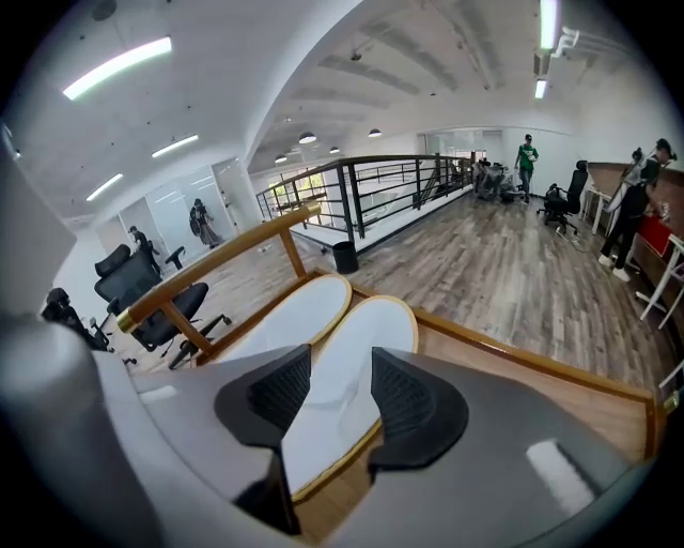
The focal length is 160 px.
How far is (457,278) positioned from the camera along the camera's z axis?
1.15 meters

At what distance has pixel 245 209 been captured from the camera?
14.993ft

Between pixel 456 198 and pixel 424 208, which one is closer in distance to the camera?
pixel 424 208

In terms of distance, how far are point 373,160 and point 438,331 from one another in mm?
1983

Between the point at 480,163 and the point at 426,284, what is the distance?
13.646ft

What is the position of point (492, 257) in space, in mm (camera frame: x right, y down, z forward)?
(1462, -89, 1256)

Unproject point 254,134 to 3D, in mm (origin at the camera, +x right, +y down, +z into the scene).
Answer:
(-1878, -2811, 2613)

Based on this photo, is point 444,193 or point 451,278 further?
point 444,193

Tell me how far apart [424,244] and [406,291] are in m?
0.84

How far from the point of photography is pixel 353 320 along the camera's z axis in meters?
0.21

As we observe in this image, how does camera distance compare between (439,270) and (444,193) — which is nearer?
(439,270)

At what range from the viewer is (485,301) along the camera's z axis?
2.945 ft

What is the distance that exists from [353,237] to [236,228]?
4.56 m

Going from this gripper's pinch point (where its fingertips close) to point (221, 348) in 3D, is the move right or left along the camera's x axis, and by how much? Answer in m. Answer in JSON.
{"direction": "left", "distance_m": 0.196}

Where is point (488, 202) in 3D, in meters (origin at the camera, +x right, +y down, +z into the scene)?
(3.222, -1.407, 2.717)

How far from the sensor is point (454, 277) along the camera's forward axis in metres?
1.17

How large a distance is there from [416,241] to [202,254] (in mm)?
5743

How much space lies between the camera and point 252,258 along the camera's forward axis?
2.49m

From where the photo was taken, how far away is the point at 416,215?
7.824 feet

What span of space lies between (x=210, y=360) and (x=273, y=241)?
10.161 ft

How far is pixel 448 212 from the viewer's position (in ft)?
8.27

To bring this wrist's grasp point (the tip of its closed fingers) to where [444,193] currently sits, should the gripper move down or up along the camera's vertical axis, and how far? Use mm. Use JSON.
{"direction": "up", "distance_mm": 1740}

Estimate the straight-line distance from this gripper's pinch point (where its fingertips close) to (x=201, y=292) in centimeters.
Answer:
111.3

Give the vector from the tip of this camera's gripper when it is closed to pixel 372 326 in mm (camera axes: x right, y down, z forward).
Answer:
(43, 22, 85)

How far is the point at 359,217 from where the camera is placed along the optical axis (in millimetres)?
1751

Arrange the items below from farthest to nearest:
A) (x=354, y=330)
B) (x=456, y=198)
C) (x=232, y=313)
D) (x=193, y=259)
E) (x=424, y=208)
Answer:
1. (x=193, y=259)
2. (x=456, y=198)
3. (x=424, y=208)
4. (x=232, y=313)
5. (x=354, y=330)

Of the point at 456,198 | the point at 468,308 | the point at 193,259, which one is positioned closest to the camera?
the point at 468,308
